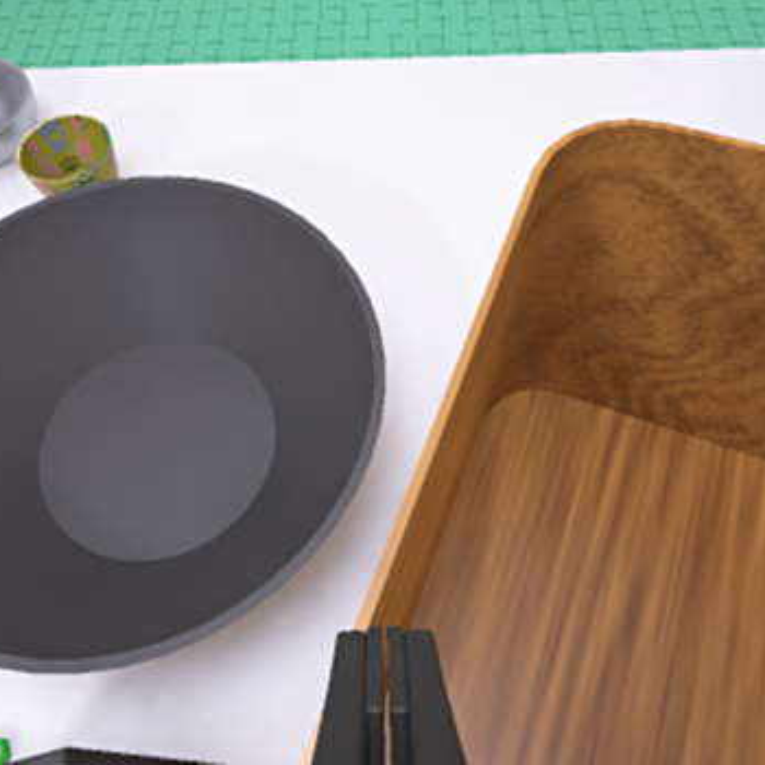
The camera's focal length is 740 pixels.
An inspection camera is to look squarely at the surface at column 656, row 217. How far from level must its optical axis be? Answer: 0 degrees
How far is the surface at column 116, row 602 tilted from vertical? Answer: 40 degrees
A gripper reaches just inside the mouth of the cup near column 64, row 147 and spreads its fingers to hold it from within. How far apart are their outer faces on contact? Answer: 5 cm
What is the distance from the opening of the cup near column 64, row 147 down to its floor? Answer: 5 cm
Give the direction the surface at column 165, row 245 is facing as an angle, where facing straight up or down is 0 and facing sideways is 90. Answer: 53 degrees
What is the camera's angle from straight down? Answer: 28 degrees
